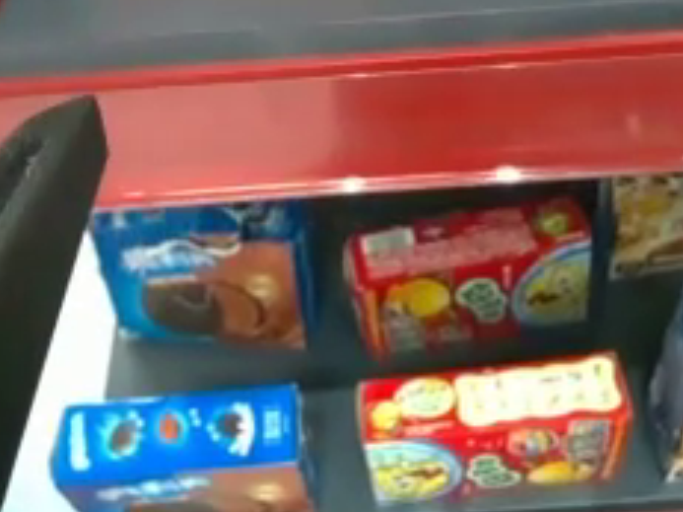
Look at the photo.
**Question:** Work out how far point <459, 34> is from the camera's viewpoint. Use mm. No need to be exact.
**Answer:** 250

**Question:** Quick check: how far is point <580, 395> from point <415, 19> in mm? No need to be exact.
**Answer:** 306

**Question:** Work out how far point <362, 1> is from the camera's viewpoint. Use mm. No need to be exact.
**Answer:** 253

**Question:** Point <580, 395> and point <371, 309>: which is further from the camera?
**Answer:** point <371, 309>

